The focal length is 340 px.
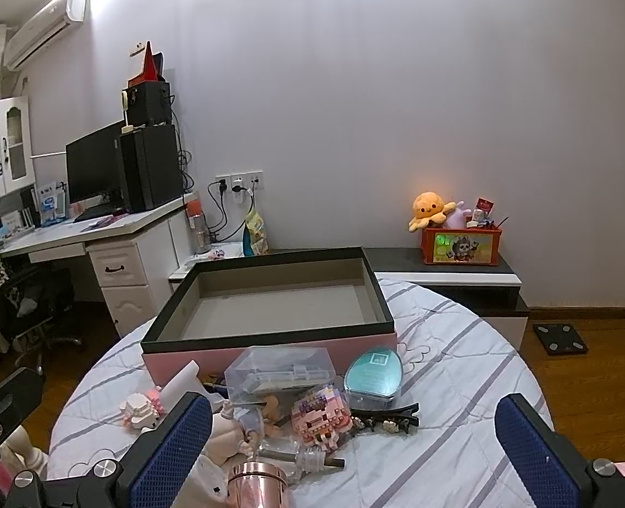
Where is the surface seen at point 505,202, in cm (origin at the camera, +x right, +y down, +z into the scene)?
(89.3, -26.9, 140.0)

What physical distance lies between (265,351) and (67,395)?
171.6cm

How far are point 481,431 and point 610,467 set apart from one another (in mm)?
236

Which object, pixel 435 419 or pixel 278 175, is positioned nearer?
pixel 435 419

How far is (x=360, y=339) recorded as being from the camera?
1.089 feet

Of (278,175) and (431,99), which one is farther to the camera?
(278,175)

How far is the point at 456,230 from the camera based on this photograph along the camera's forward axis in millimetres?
1287

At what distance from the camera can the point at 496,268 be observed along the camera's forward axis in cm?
126.0

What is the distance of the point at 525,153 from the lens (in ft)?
4.27

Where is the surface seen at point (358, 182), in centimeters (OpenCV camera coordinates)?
(20.3, -32.8, 151.2)

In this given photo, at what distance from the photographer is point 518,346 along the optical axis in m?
1.22

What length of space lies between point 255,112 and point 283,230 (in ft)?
1.93

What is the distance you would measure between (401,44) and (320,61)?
0.36 meters

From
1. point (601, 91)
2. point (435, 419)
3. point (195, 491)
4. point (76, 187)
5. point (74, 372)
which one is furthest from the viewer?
point (76, 187)

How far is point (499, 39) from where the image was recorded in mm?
1146

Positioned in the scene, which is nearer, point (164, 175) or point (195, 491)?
point (195, 491)

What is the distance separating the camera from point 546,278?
4.807 ft

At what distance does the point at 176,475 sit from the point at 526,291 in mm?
1843

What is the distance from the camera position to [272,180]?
158.4cm

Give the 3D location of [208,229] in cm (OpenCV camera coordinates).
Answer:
(-52.8, -13.2, 166.2)

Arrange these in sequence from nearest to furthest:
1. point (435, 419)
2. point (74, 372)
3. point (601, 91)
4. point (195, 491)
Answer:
point (195, 491), point (435, 419), point (601, 91), point (74, 372)

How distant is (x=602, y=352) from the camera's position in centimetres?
118.5

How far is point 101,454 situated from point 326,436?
0.23 m
